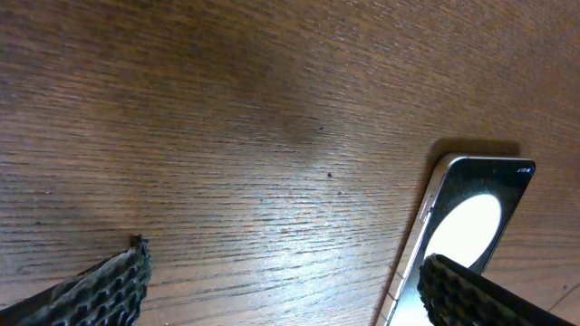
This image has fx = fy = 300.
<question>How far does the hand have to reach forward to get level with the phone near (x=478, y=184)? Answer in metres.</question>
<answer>0.055 m</answer>
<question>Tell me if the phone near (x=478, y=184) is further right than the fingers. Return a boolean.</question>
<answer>True</answer>
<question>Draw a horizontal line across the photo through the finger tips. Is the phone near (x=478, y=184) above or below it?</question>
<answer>Above</answer>
